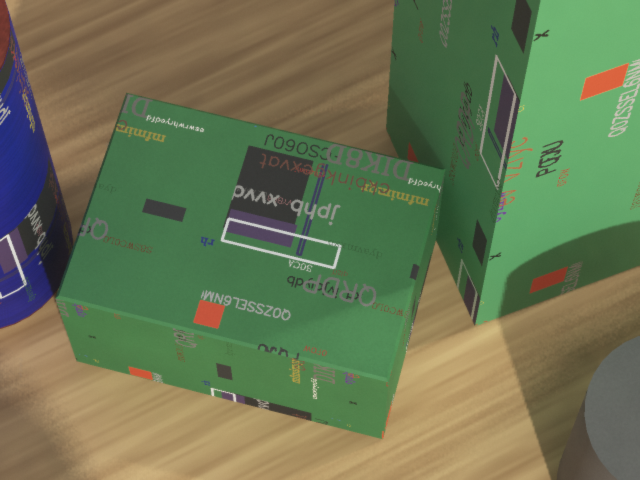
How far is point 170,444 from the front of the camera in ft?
1.811

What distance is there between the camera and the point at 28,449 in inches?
21.71

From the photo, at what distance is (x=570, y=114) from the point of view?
45.3 centimetres

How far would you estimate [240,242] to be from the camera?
0.522 m

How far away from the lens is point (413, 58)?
1.714ft

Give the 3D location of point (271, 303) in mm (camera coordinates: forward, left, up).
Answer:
(515, 13, -17)

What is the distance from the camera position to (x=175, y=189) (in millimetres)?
528

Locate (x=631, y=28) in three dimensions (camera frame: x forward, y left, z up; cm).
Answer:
(42.4, -6.7, 4.6)

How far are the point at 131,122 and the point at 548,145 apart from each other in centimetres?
12.8

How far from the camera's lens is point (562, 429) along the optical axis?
0.554 m

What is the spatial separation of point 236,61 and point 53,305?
95 millimetres

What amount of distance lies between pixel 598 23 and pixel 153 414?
0.200m

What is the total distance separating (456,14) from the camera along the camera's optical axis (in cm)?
46.3

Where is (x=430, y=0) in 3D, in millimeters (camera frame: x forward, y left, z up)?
(483, -27, 59)

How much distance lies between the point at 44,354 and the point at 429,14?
0.516 ft

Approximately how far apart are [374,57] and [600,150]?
0.136 m

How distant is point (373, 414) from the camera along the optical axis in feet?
1.751

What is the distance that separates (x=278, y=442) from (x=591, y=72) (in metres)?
0.166
